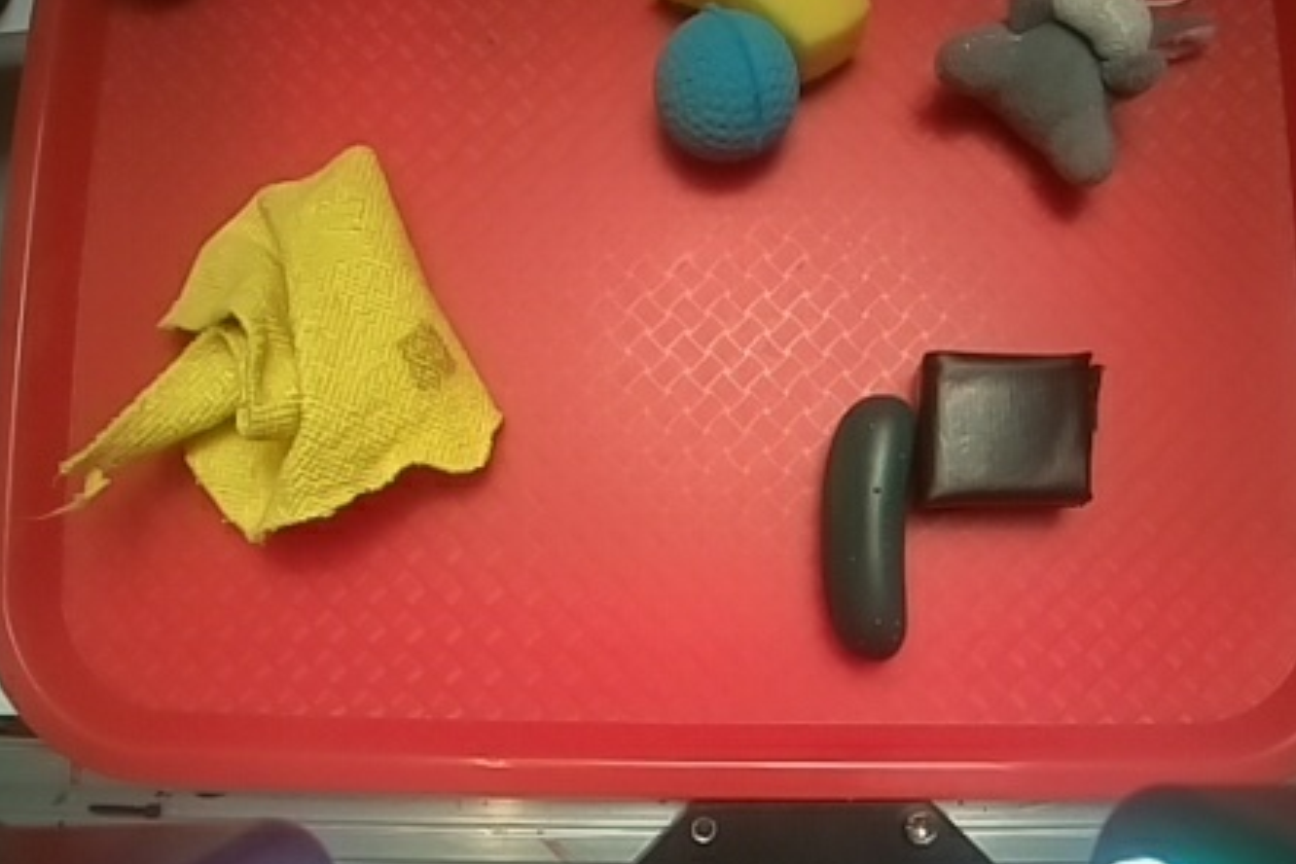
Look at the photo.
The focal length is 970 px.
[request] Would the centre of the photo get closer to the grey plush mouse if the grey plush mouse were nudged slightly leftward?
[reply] yes
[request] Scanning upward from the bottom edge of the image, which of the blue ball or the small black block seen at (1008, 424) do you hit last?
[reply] the blue ball
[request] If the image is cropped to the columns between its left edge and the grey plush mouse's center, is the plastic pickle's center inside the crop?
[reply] yes
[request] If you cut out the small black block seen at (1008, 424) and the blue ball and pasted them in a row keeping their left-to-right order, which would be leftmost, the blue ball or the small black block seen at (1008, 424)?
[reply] the blue ball
